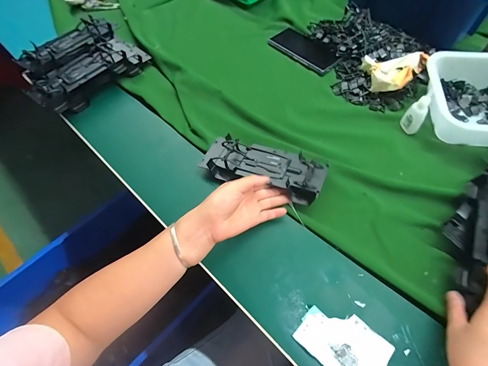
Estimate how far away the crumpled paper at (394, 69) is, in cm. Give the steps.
Edges: (361, 68), (426, 63)
True size ≈ 12.2 cm
Apparent size = √((426 − 361)² + (68 − 63)²) = 65 px
Focal length ≈ 260 px
Distance = focal length × true size / apparent size = 260 × 12.2 / 65 = 48.8 cm
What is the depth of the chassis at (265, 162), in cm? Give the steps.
Edges: (207, 151), (323, 185)
True size ≈ 18.5 cm
Apparent size = √((323 − 207)² + (185 − 151)²) = 121 px
Distance = focal length × true size / apparent size = 260 × 18.5 / 121 = 39.8 cm
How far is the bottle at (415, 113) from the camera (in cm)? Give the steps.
Edges: (430, 93), (404, 132)
True size ≈ 7.8 cm
Apparent size = √((430 − 404)² + (132 − 93)²) = 47 px
Distance = focal length × true size / apparent size = 260 × 7.8 / 47 = 43.1 cm
